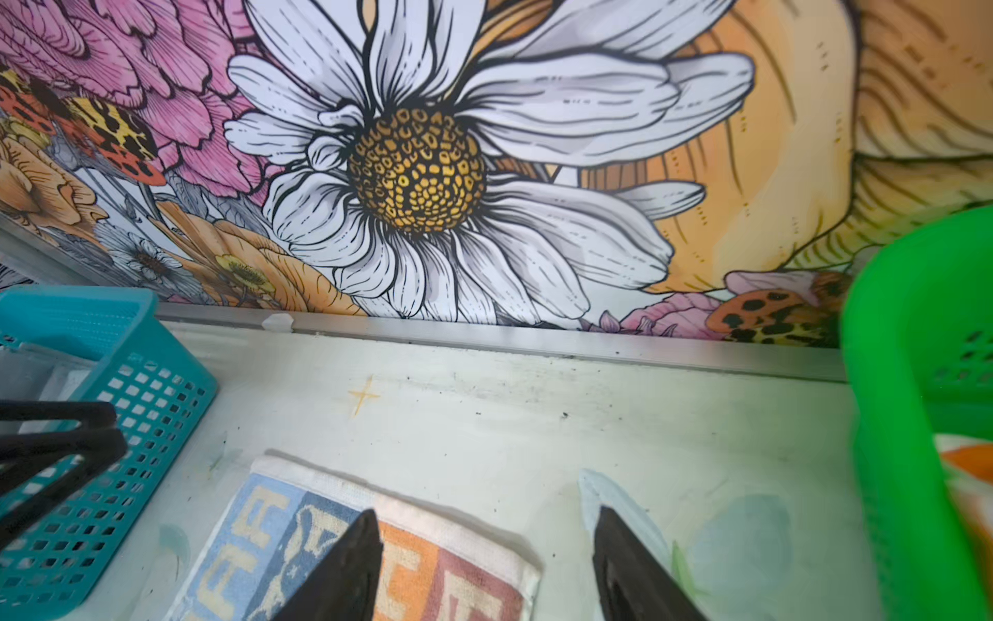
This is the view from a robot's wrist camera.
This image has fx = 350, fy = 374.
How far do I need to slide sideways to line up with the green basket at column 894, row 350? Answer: right by 6 inches
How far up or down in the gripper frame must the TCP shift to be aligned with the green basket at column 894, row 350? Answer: up by 1 inch
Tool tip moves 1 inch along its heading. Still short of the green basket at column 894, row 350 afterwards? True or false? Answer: true
